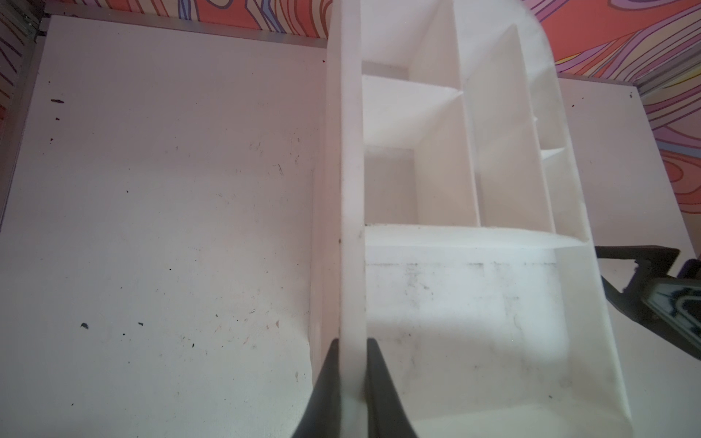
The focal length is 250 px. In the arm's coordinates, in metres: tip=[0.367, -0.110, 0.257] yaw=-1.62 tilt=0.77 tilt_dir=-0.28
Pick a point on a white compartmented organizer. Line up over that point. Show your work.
White compartmented organizer: at (456, 269)
Going straight down, the gripper lands at: (352, 353)
Gap right in the picture ~ 0.084 m
Gap up in the picture ~ 0.034 m
Picture right, in the arm's axes = (cos(yaw), sin(yaw)) = (cos(-1.62), sin(-1.62)) = (-0.049, -0.999)
Picture up, in the arm's axes = (-sin(yaw), cos(yaw)) = (0.999, -0.049)
Move = gap right * picture right + gap up * picture up = 0.084 * (-0.049, -0.999) + 0.034 * (0.999, -0.049) = (0.030, -0.086) m
New position = tip + move = (0.367, -0.110) + (0.030, -0.086) = (0.397, -0.196) m
Length of the move = sqrt(0.030**2 + (-0.086)**2) = 0.091 m
Already lined up (within 0.02 m)? 0.091 >= 0.02, so no
